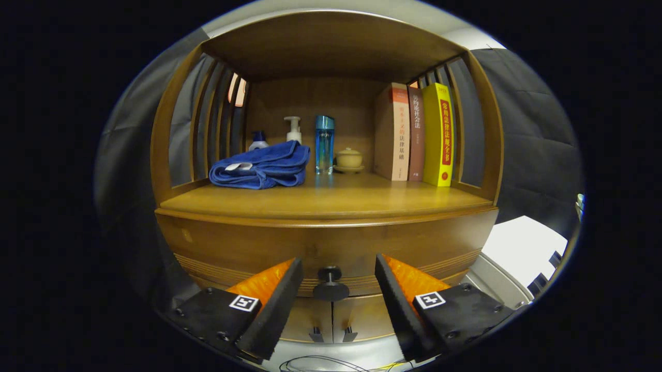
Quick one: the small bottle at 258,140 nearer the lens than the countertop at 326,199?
No
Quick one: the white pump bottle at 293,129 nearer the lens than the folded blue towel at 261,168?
No
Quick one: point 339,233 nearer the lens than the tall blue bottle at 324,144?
Yes
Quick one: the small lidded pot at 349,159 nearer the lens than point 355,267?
No
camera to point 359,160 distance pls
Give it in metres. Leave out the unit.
0.451
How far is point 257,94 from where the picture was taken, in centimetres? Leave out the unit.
43.5
